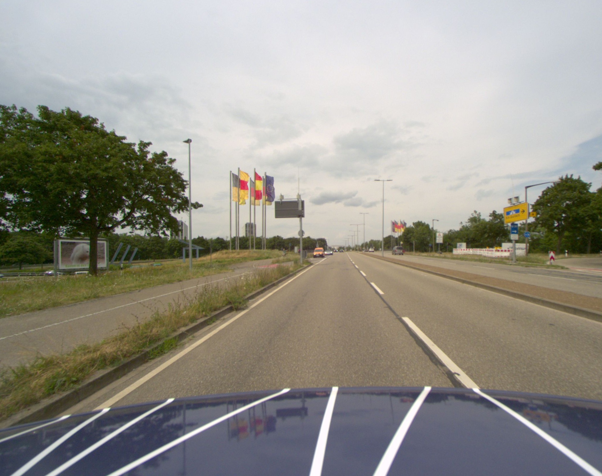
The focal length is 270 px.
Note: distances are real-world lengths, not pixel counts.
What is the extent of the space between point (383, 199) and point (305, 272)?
21.0 metres

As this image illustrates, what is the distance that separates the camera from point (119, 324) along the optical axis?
630 centimetres

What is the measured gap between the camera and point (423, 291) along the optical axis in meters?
9.27

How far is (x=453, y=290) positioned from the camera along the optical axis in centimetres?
893

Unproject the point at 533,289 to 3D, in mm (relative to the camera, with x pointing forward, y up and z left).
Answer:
(7729, -1612, -7407)

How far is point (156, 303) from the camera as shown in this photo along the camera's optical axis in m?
8.51

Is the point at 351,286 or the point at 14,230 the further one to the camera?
the point at 14,230

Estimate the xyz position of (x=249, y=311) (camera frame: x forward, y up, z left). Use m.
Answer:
(7.78, -2.04, 1.36)

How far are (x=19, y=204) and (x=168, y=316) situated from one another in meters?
23.8

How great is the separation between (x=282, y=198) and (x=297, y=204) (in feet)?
5.13

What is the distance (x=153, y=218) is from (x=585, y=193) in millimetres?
61775

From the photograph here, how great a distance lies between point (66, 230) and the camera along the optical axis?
24.2 m

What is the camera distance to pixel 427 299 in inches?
309

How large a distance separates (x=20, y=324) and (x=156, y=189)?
21.0 m

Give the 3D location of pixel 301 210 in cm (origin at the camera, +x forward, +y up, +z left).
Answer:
(2427, 239, -26)

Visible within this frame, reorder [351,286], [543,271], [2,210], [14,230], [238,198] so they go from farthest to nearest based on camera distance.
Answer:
1. [238,198]
2. [14,230]
3. [2,210]
4. [543,271]
5. [351,286]

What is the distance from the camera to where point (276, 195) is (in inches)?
2628

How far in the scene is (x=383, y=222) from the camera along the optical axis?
35.2 metres

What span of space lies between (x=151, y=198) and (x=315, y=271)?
19.0 meters

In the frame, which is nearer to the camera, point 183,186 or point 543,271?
point 543,271

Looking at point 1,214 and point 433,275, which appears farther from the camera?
point 1,214

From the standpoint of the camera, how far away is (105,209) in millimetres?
20943

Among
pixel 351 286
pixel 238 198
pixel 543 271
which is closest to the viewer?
pixel 351 286
